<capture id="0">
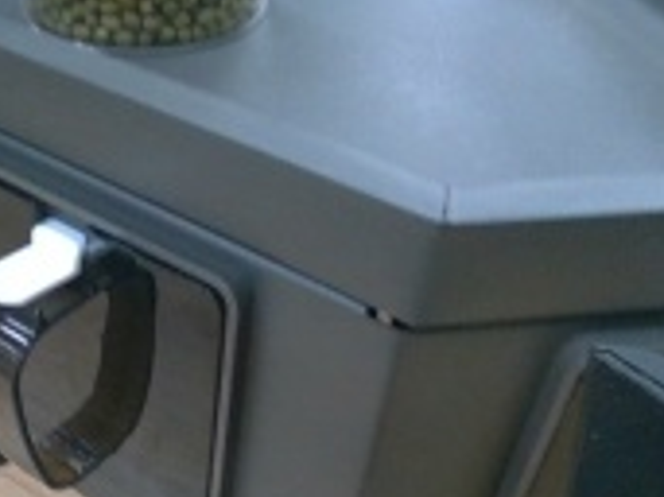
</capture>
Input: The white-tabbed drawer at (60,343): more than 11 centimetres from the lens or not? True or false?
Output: true
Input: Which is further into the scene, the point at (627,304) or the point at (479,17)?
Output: From the camera's viewpoint, the farther of the point at (627,304) and the point at (479,17) is the point at (479,17).
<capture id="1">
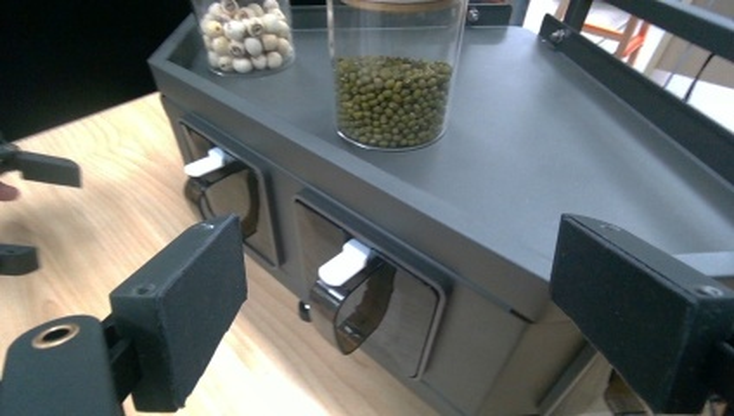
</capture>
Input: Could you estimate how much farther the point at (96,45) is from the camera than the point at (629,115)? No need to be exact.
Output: With the point at (629,115) set to zero depth, the point at (96,45) sits at 31 centimetres.
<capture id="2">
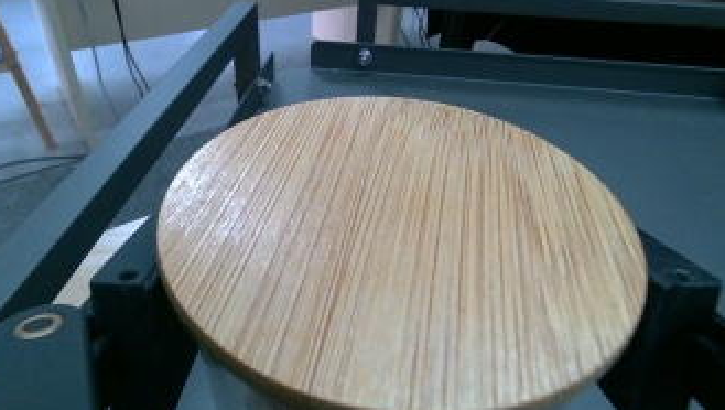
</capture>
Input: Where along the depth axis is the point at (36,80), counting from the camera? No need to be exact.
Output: The point at (36,80) has a depth from the camera of 180 centimetres.
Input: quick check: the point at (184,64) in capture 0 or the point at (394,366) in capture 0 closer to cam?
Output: Of the point at (184,64) in capture 0 and the point at (394,366) in capture 0, the shallower in depth is the point at (394,366) in capture 0.
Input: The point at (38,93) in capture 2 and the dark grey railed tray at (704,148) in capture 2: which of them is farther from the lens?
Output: Of the point at (38,93) in capture 2 and the dark grey railed tray at (704,148) in capture 2, the more remote from the camera is the point at (38,93) in capture 2.
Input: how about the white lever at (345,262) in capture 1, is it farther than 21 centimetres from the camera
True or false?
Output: false
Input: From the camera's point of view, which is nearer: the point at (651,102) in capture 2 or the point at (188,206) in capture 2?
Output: For the point at (651,102) in capture 2 versus the point at (188,206) in capture 2, closer to the camera is the point at (188,206) in capture 2.
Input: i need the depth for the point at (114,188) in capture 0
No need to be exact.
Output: The distance from the camera to the point at (114,188) in capture 0 is 16 centimetres.
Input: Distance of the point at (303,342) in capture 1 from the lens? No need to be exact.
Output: The point at (303,342) in capture 1 lies at roughly 25 centimetres from the camera.
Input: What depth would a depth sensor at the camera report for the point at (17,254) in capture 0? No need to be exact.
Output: As far as I can tell, the point at (17,254) in capture 0 is 16 centimetres from the camera.
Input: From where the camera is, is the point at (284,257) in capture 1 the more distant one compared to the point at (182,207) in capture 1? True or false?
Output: false
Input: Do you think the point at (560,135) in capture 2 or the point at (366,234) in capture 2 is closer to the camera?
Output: Between the point at (560,135) in capture 2 and the point at (366,234) in capture 2, the one more in the foreground is the point at (366,234) in capture 2.
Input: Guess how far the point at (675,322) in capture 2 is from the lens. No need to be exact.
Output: The point at (675,322) in capture 2 has a depth from the camera of 8 centimetres.
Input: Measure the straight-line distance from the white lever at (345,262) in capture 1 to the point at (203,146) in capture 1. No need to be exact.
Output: Straight-line distance, the white lever at (345,262) in capture 1 to the point at (203,146) in capture 1: 13 centimetres.
